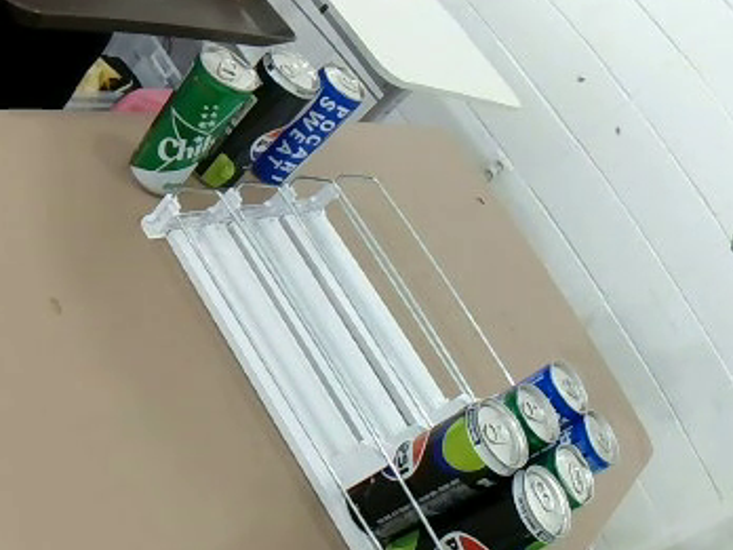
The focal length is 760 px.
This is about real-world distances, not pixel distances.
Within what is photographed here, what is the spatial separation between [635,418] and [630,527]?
3.515 ft

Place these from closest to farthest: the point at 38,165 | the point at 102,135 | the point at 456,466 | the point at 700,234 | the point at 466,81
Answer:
the point at 456,466
the point at 38,165
the point at 102,135
the point at 466,81
the point at 700,234

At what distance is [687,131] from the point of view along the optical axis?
1.769 m

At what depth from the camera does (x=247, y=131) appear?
65.0 cm

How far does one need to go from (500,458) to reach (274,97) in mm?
344

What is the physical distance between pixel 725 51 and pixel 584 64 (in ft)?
1.247

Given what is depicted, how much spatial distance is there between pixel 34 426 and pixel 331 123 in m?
0.410

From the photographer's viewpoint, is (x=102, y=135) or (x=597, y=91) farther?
(x=597, y=91)

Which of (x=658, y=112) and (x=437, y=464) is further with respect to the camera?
(x=658, y=112)

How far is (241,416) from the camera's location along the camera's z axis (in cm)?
55.6

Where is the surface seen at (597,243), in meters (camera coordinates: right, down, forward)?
(0.611, -0.090, 1.963)

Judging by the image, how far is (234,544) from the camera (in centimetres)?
48.5

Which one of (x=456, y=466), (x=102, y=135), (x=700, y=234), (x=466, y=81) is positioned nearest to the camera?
(x=456, y=466)

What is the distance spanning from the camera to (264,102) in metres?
0.631

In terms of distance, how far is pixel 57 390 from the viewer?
459 millimetres

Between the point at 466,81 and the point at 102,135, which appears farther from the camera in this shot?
the point at 466,81

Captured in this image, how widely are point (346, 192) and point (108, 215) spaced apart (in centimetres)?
33.3

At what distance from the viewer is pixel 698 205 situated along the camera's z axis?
5.841 ft

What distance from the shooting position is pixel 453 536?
0.509 meters

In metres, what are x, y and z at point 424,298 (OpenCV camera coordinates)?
(0.064, 0.025, 0.840)

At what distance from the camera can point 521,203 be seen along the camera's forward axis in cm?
208.4

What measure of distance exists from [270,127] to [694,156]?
144.4 centimetres

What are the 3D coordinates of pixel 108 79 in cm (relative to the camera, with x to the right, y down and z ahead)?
(-70.1, -55.6, 199.4)
